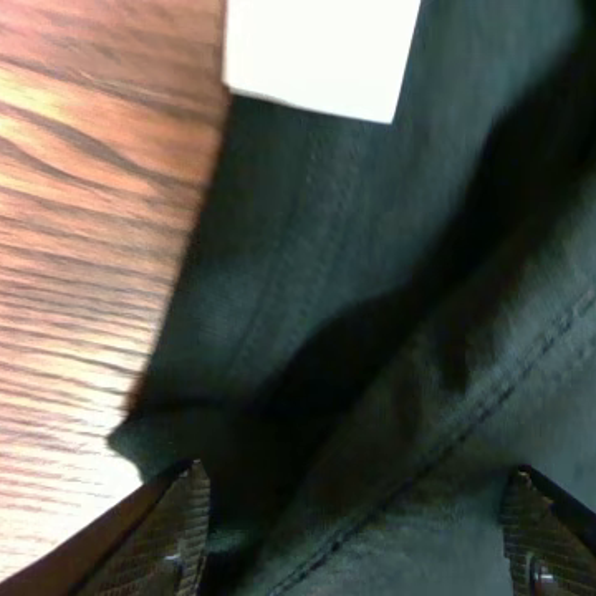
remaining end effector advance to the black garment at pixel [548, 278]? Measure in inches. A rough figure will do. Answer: around 1in
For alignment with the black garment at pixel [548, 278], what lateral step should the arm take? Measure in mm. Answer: 39mm to the right
